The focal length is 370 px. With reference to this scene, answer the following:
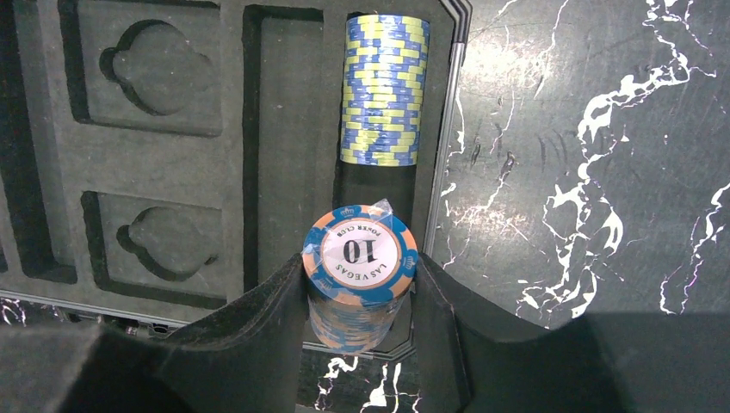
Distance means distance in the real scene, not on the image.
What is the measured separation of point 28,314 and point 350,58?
37.0cm

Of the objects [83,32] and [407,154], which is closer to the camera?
[407,154]

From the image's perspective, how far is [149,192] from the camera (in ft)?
0.706

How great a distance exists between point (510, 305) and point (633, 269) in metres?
0.082

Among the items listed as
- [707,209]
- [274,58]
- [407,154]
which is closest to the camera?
[407,154]

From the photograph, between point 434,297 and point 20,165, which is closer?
point 434,297

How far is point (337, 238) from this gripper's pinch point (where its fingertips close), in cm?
2.2

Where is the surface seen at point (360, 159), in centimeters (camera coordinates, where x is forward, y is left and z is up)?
(17.8, 0.3, 2.4)

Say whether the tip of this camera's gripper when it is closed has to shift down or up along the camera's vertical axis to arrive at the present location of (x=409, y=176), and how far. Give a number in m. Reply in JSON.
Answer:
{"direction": "up", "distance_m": 0.038}

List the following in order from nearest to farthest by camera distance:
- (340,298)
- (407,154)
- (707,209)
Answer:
1. (340,298)
2. (407,154)
3. (707,209)

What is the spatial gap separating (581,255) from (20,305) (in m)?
0.460

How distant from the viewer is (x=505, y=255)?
253 mm

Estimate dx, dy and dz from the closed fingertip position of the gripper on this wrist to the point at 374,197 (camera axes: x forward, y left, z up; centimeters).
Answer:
(7.3, -0.7, 2.7)

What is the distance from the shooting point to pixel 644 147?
22.2cm

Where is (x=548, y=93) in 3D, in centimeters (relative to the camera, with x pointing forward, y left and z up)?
(22.1, -10.9, 7.0)

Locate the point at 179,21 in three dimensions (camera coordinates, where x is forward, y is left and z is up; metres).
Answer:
(0.198, 0.100, 0.101)

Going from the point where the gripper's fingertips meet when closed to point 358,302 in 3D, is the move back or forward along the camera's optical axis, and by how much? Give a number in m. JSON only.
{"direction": "back", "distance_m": 0.028}

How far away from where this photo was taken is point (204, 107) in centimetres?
20.9

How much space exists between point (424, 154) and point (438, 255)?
9.4 cm

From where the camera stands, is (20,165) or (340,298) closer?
(340,298)

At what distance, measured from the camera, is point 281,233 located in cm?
23.4

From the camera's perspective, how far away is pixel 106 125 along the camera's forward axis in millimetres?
213

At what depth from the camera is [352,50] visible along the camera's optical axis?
17.1 centimetres

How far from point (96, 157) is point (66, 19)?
7.4cm

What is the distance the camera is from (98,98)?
0.216 meters

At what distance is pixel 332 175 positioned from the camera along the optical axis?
197mm

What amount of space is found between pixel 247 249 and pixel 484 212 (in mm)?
153
